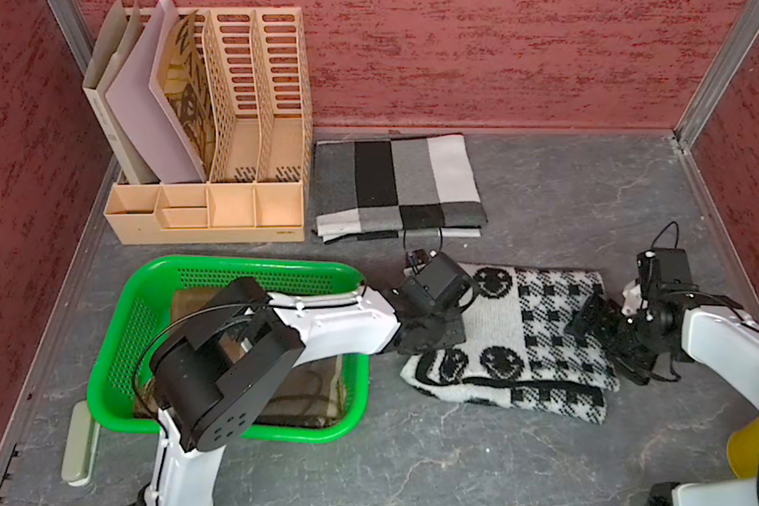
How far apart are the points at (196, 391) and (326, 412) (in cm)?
35.0
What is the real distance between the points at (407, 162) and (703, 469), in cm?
68.2
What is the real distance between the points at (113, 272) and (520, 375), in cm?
69.8
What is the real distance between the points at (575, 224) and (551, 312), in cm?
22.4
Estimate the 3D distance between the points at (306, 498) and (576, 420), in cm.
39.7
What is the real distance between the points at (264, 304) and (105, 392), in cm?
40.5
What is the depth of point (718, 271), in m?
1.04
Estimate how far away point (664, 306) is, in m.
0.68
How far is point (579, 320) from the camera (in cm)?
84.8
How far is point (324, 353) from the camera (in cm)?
59.4
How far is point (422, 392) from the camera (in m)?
0.87
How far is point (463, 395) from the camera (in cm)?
85.9
